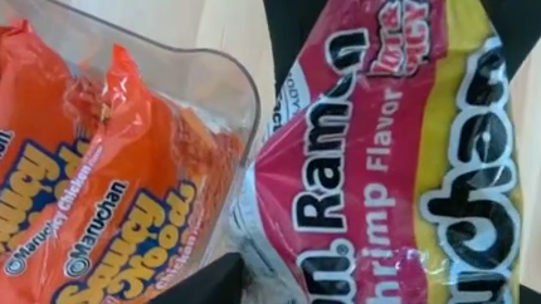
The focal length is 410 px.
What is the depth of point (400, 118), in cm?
7.4
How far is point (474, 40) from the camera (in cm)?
7.1
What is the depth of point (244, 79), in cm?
30.6
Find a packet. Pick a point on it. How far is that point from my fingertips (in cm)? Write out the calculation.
Where the fingertips would meet: pixel (339, 268), depth ≈ 11.0 cm
Packet: pixel (378, 220), depth ≈ 7.3 cm
Forward = object depth − fingertip depth = 7.3 − 11.0 = -3.7 cm
Right of the fingertips ≈ 0.3 cm
Down from the fingertips ≈ -1.5 cm
Distance = √(forward² + right² + down²) = √((-3.7)² + 0.3² + (-1.5)²) = 4.0 cm
